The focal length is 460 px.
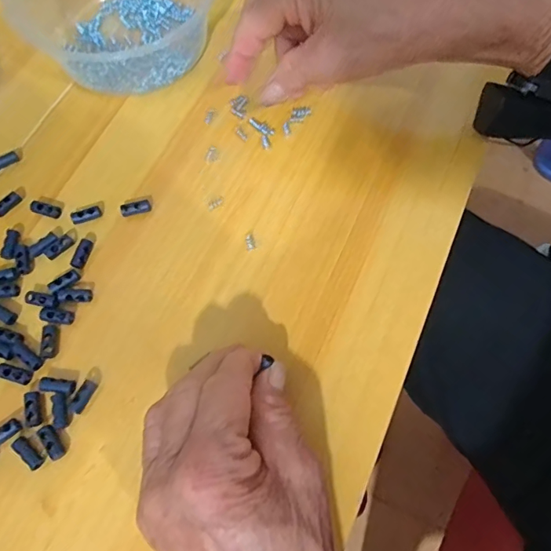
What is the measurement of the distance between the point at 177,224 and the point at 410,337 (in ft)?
0.52

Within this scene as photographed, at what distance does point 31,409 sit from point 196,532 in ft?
0.43

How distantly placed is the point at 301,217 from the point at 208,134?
92 millimetres

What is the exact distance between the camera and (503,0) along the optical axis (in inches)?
9.29

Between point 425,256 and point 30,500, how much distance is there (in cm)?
25.5

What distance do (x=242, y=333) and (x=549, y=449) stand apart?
22.5cm

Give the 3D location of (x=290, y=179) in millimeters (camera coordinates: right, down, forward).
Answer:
(10, -63, 303)

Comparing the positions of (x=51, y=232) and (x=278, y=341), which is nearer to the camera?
(x=278, y=341)

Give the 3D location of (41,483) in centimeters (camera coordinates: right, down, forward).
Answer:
(-12.1, 10.7, 23.8)

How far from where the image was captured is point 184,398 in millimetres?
204

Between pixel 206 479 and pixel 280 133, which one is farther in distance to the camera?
pixel 280 133

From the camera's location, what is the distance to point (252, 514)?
0.17 m

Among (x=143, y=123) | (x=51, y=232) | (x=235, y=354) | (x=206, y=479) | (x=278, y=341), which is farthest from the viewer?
(x=143, y=123)

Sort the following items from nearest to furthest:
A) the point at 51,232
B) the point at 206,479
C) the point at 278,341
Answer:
the point at 206,479 → the point at 278,341 → the point at 51,232

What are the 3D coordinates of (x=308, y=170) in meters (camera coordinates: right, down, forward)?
(0.022, -0.070, 0.305)

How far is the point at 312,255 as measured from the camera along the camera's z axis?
0.28 m

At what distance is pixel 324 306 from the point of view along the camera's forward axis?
27.2 cm

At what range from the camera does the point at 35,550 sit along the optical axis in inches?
8.77

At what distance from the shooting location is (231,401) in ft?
0.65

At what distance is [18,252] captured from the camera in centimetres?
28.3

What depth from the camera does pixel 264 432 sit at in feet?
0.67

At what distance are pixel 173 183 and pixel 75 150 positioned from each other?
77mm
